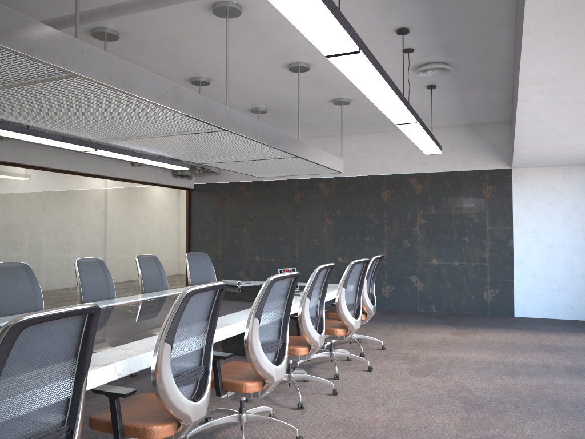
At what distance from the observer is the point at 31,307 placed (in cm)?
464

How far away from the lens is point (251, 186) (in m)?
10.7

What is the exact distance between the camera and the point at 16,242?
7313 millimetres

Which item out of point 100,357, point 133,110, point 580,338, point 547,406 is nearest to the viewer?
point 100,357

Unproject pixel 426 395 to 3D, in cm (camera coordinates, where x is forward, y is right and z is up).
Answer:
(442, 117, -154)

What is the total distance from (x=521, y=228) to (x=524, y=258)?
1.67 ft

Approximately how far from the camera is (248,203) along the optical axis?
1071 centimetres

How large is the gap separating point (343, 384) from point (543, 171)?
5824 millimetres

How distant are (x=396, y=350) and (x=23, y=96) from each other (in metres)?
4.78

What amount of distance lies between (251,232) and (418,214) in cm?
348

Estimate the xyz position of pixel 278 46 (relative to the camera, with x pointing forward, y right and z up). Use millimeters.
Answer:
(5233, -145, 1785)

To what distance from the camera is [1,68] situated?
2746 mm

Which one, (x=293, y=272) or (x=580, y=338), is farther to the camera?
(x=580, y=338)

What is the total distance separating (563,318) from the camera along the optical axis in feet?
27.4

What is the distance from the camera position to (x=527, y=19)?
8.78ft

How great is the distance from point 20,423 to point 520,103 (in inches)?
168

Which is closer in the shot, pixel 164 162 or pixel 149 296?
pixel 149 296

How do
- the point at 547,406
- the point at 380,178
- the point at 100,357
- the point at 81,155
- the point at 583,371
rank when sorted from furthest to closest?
the point at 380,178 → the point at 81,155 → the point at 583,371 → the point at 547,406 → the point at 100,357

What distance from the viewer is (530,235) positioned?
28.2ft

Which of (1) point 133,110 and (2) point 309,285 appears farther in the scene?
(2) point 309,285

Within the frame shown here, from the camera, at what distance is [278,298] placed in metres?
3.47

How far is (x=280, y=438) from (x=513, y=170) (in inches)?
273

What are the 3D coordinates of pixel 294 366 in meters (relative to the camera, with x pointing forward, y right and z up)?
(5.41, 0.02, -1.57)
